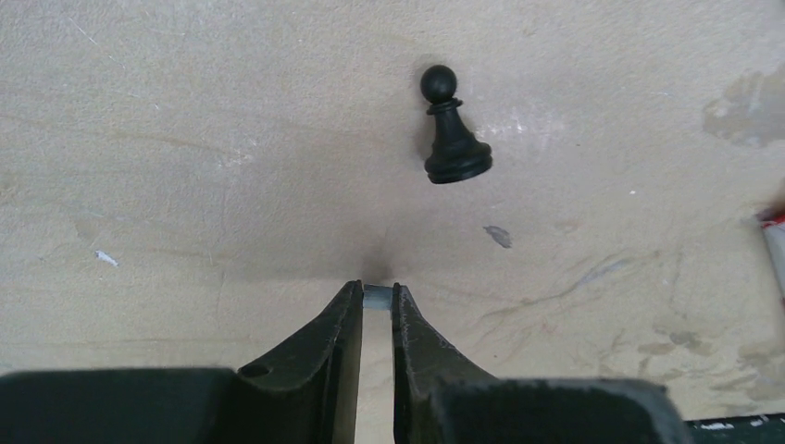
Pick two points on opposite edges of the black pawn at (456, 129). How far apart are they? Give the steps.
Actual span ~ 3.2 cm
Opposite edges: (453, 71), (459, 180)
Span in the image = sqrt((459 - 453)**2 + (180 - 71)**2) = 109 px
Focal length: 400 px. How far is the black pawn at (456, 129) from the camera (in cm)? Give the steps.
Distance = focal length * actual span / span in the image = 400 * 3.2 / 109 = 11.7 cm
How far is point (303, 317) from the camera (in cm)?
16.8
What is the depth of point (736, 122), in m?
0.134
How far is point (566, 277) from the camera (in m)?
0.166
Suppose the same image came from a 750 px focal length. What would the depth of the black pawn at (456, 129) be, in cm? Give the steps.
Distance = focal length * actual span / span in the image = 750 * 3.2 / 109 = 22.0 cm
